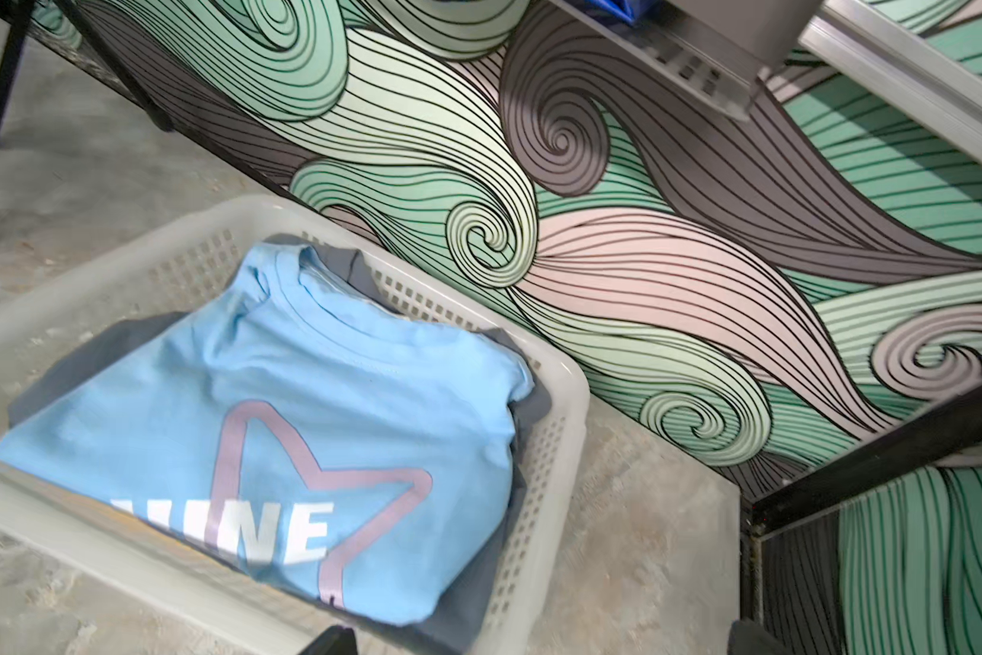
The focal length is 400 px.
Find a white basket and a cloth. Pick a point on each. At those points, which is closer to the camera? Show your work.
White basket: at (165, 272), depth ≈ 34.3 cm
Cloth: at (370, 472), depth ≈ 29.8 cm
Compare the depths: 29.8 < 34.3
Answer: cloth
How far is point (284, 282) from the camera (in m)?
0.34
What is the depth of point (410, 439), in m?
0.33
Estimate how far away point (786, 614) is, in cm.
41.7
